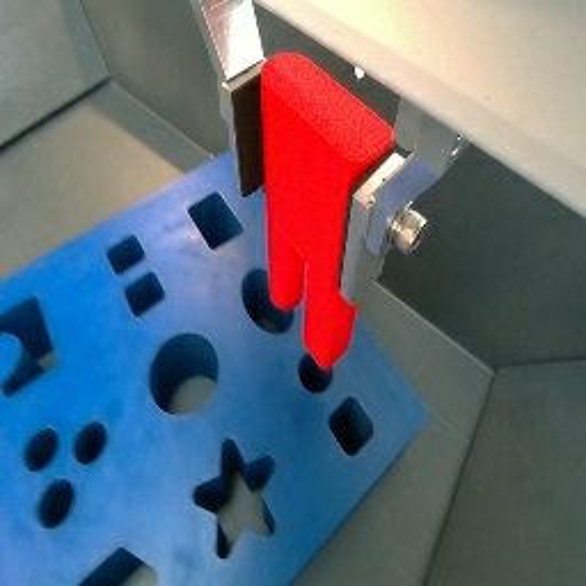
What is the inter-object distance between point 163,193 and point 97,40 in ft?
0.833

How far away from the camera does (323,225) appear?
0.126m

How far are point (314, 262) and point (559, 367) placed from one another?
217 mm

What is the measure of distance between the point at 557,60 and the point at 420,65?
0.023m

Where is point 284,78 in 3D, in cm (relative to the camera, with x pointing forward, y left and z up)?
(12.1, 0.0, 5.5)

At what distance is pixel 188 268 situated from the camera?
258mm

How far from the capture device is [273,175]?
0.458 ft

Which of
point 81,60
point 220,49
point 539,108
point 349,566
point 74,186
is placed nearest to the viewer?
point 539,108

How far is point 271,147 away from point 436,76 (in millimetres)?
73

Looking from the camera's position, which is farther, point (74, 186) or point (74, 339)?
point (74, 186)

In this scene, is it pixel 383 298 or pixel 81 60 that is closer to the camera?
pixel 383 298

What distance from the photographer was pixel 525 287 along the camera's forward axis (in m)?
0.252

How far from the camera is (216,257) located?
0.264 meters

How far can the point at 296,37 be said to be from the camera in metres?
0.271

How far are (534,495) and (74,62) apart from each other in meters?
0.538

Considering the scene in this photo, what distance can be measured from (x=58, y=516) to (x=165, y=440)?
0.224 ft

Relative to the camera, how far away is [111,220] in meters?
0.275

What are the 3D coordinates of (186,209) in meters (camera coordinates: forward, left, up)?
(0.284, 0.079, 0.050)

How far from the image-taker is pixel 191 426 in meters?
0.208

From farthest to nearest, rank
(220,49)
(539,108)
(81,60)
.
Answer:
(81,60) > (220,49) > (539,108)

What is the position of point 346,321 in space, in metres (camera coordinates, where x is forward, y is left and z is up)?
(0.158, -0.027, -0.010)

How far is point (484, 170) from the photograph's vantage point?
0.783 ft

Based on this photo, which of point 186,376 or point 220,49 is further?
point 186,376
